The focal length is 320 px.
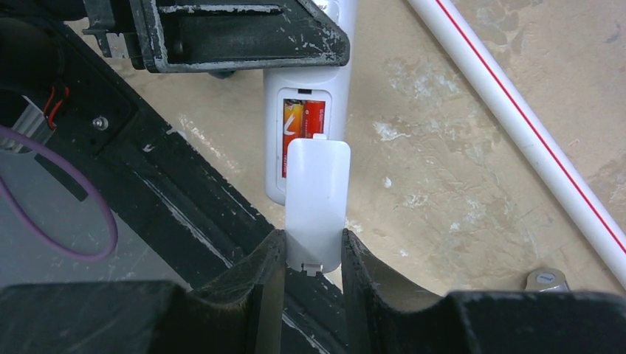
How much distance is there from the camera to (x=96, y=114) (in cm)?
30.9

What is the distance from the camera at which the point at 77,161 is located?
1.054ft

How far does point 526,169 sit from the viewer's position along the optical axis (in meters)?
0.29

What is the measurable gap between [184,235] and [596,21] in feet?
1.39

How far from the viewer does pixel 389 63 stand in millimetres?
288

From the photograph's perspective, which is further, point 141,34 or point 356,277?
point 141,34

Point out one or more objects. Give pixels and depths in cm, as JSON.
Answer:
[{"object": "remote", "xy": [275, 158], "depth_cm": 17.5}, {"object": "white battery cover", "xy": [317, 200], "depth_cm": 14.1}]

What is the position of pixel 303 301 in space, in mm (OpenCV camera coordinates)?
(-16, 122, 325)

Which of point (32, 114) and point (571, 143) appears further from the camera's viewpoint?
point (32, 114)

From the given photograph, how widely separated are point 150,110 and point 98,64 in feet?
0.22

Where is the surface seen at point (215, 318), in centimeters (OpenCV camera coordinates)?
(-1.4, 1.9, 4.4)

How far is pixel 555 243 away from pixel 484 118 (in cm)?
13.6

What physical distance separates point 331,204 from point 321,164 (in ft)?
0.06

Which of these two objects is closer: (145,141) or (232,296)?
(232,296)

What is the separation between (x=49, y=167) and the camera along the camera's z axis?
325mm

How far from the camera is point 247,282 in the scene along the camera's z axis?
8.2 cm

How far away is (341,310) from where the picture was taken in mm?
323

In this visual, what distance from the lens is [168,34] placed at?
0.13 meters
